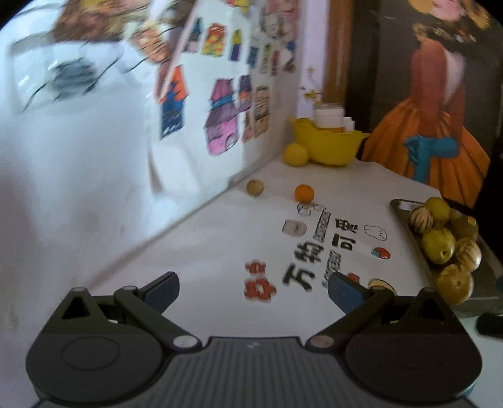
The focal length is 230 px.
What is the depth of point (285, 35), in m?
0.421
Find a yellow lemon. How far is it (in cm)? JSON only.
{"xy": [295, 155], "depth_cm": 52.6}
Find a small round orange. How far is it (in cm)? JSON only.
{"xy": [304, 193], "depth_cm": 37.8}
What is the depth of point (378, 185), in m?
0.502
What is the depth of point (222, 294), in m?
0.208
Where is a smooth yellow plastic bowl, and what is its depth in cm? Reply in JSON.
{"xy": [329, 147], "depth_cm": 52.6}
